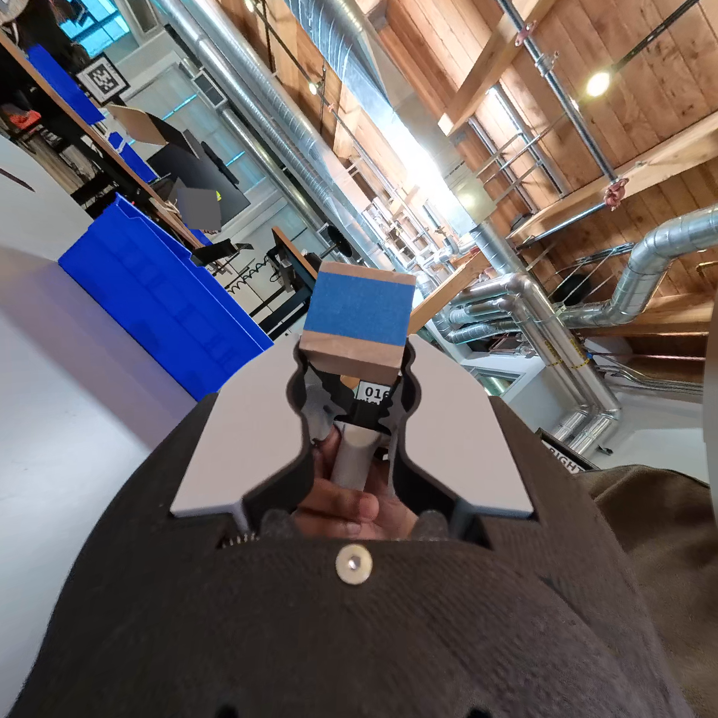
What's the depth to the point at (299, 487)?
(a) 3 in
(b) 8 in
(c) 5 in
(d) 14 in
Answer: a
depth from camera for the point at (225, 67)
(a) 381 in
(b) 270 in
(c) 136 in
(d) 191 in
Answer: d
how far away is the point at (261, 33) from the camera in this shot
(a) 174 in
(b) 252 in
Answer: a
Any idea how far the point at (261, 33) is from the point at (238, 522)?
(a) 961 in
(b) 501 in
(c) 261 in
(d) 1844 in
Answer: c
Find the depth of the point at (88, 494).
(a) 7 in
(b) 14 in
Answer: a
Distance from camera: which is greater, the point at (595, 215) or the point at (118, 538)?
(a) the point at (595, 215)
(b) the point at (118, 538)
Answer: a
